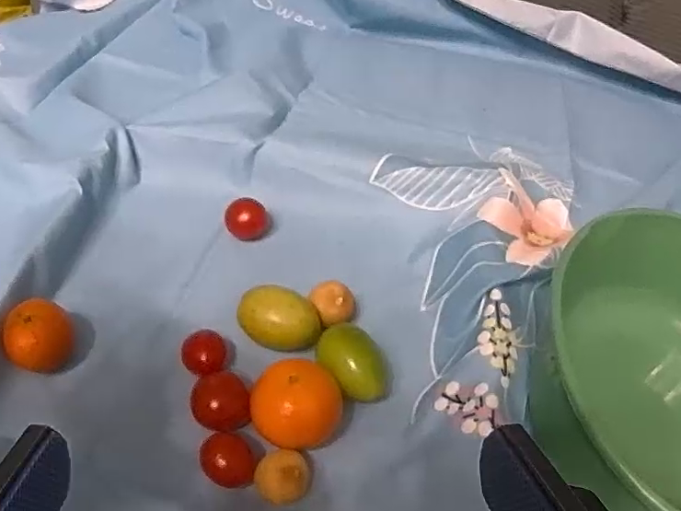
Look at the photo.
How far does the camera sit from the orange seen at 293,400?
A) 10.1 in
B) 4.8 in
A
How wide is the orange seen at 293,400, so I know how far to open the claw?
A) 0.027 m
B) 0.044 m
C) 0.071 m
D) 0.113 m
B
